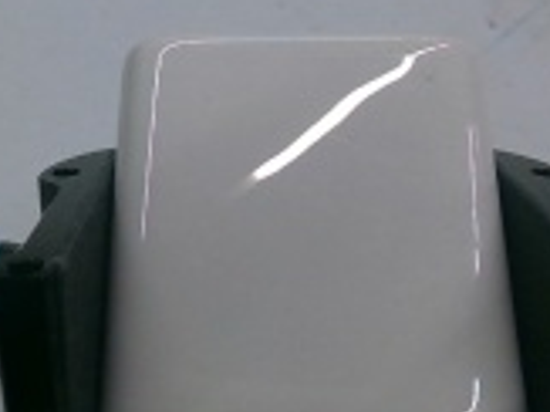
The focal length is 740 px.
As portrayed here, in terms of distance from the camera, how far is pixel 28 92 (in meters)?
0.169

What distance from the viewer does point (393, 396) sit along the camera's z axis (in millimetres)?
81

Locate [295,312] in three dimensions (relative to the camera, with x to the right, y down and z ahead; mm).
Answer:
(2, 11, 77)

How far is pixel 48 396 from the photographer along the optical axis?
72 millimetres

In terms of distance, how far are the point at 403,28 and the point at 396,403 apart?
0.118m

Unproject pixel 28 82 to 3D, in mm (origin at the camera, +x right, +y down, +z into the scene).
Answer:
(-58, -29, 170)

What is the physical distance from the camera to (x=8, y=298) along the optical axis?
68 millimetres

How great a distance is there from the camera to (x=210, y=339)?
77mm

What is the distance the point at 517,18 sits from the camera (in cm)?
18.0

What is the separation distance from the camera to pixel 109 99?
0.552 ft

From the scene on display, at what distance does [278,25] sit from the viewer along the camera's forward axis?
0.585 feet

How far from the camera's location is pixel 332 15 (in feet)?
0.590

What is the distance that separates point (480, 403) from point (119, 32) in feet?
0.426

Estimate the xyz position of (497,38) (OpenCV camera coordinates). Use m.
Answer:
(0.053, -0.040, 0.178)
